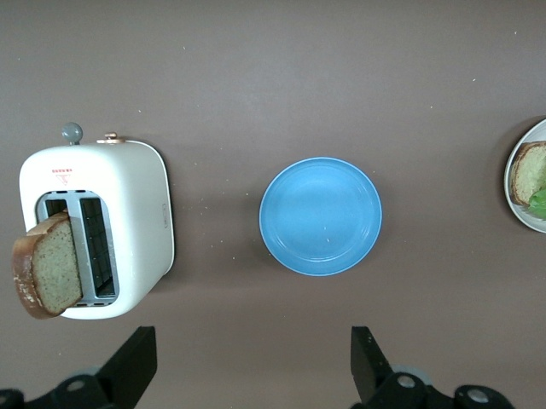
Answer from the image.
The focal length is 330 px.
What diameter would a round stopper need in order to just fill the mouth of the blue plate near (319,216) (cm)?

~19 cm

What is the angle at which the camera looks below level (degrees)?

~78 deg

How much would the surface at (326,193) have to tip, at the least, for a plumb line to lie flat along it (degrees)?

~87 deg

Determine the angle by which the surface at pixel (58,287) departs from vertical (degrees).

~0 deg

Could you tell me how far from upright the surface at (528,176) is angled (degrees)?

~86 deg

